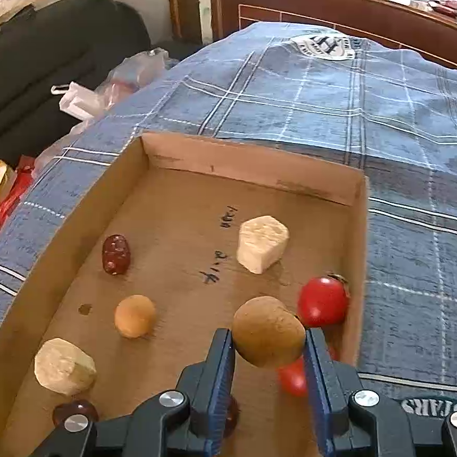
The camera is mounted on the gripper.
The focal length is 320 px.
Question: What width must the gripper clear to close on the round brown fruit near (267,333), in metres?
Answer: It measures about 0.03 m.

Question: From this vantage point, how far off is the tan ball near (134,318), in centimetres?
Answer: It's roughly 18 cm from the lens.

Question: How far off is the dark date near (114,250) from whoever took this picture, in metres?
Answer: Close to 0.21 m.

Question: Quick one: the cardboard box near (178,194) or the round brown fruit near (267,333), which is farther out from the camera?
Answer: the cardboard box

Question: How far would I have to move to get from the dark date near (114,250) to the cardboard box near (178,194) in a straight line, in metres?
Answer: approx 0.08 m

